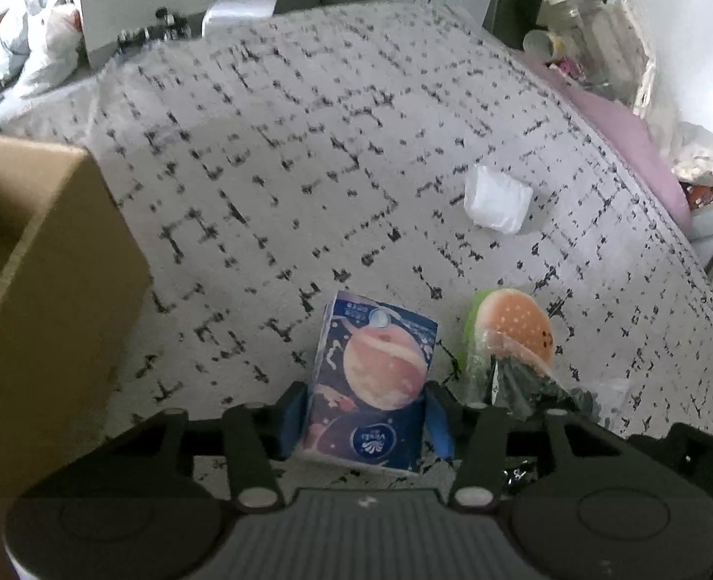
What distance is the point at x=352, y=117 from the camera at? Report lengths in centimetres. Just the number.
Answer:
24.4
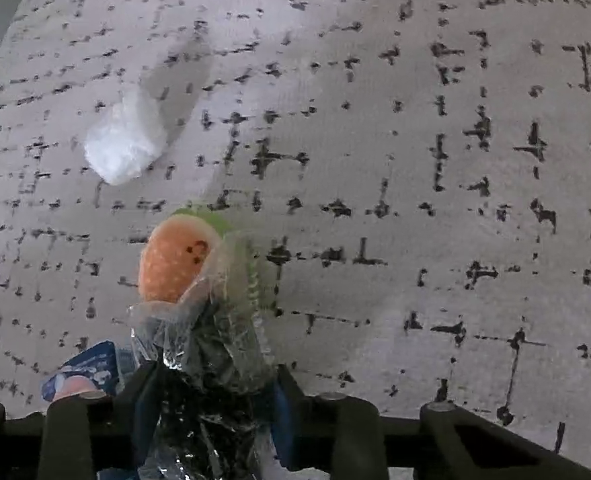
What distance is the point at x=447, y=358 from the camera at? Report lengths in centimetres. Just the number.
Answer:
14.8
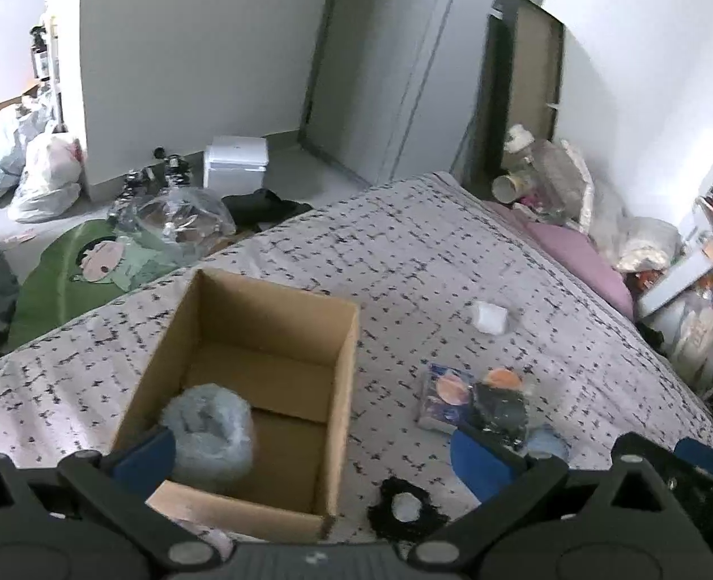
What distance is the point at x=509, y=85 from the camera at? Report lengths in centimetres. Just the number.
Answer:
74.7
